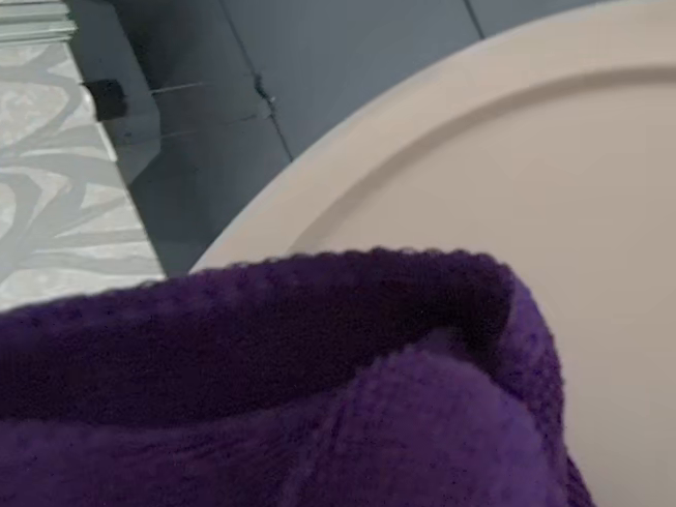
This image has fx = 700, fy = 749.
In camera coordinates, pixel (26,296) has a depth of 0.78 m.
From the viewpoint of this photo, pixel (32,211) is 0.80 m away.
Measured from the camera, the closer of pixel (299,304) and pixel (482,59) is pixel (299,304).
